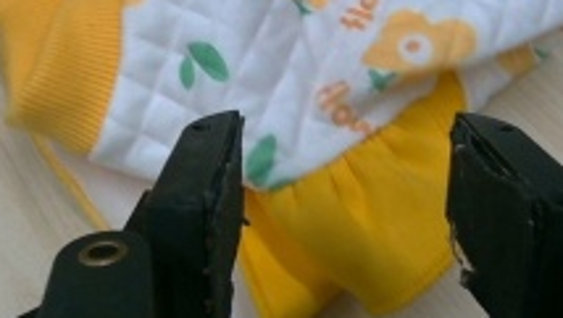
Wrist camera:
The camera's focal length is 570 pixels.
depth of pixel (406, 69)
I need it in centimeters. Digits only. 14
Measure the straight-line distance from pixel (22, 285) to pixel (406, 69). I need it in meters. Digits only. 0.12
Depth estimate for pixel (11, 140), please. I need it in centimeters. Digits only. 18
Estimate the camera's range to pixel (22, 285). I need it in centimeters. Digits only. 16
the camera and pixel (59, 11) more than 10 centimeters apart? Yep.
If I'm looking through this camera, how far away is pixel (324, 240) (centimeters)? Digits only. 13
